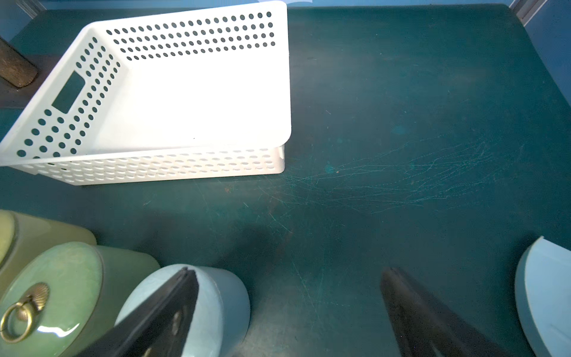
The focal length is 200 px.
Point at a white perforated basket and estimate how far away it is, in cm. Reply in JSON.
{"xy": [179, 107], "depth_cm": 35.3}
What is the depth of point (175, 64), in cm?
38.9
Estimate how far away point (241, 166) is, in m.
0.255
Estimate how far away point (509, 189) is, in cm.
25.8
